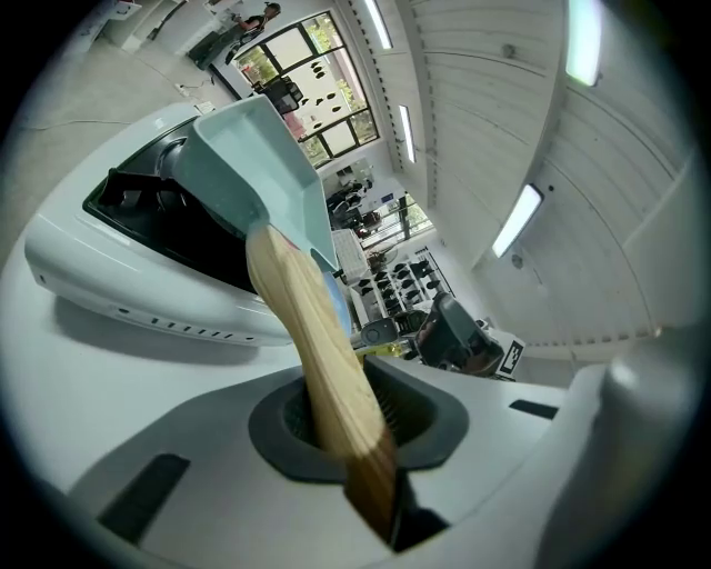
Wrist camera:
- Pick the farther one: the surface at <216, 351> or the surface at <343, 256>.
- the surface at <343, 256>
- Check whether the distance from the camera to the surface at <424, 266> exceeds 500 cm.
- no
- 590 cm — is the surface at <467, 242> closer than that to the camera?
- yes
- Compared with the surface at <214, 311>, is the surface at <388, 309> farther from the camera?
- yes
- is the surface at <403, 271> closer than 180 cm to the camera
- no
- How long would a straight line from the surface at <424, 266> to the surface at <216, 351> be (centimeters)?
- 351 cm
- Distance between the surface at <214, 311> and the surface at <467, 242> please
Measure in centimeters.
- 438 cm
